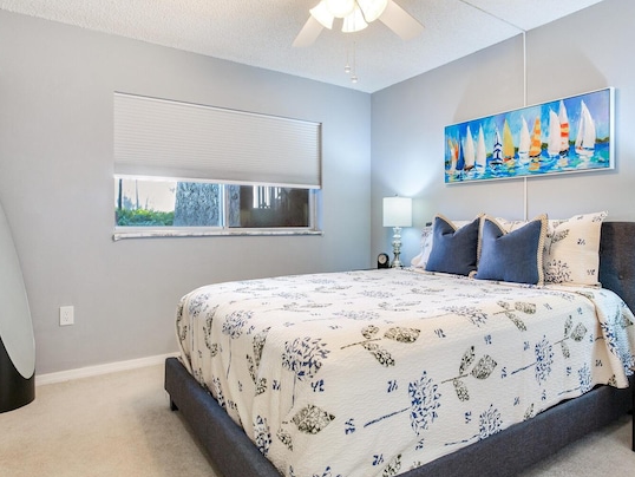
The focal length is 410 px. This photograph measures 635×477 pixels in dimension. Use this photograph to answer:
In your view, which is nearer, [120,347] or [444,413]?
[444,413]

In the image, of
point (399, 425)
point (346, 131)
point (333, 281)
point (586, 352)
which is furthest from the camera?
point (346, 131)

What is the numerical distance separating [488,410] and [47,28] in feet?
11.5

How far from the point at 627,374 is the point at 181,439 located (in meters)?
2.30

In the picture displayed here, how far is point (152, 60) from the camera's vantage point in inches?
127

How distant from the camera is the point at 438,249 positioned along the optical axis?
118 inches

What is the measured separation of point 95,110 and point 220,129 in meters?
0.94

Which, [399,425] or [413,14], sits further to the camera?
[413,14]

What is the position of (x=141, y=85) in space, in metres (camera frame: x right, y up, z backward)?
(-1.35, 1.17, -3.20)

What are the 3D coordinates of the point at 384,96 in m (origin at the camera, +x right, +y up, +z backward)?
(0.69, 1.46, -4.25)

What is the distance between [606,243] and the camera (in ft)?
8.00

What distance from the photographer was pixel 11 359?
2483 mm

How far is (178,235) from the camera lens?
3.39 meters

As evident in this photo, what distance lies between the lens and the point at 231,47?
10.8 ft

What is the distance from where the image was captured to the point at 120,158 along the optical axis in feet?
10.4

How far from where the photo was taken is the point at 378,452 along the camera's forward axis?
4.13ft

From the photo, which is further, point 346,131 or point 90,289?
point 346,131

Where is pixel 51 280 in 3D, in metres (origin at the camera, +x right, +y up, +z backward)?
(-1.85, -0.29, -2.93)

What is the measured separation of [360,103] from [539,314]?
3148mm

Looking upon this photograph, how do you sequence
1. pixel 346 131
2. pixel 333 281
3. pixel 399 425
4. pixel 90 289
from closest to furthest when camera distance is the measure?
pixel 399 425 → pixel 333 281 → pixel 90 289 → pixel 346 131

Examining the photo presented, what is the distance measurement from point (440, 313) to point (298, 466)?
2.57ft

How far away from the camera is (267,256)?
12.5 feet

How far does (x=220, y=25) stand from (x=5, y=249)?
81.0 inches
